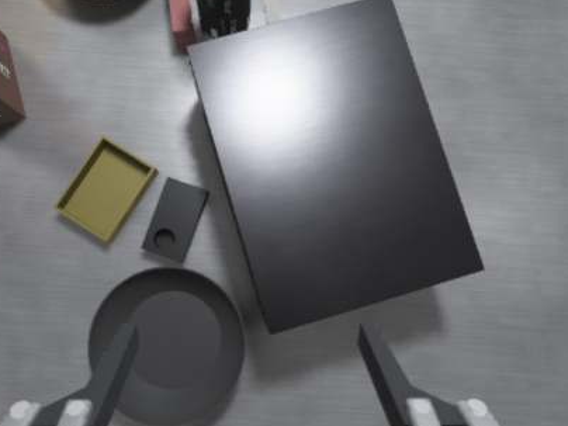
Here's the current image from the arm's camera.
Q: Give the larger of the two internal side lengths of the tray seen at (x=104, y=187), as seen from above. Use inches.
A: 3
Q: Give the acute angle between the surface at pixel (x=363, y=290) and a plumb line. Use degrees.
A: 90
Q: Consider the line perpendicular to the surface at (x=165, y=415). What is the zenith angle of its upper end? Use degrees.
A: 57
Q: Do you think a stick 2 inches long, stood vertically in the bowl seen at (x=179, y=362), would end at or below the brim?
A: no
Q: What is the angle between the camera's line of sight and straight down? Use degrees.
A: 11
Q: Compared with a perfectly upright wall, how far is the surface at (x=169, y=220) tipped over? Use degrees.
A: 90
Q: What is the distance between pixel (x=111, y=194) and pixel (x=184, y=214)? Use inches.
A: 3
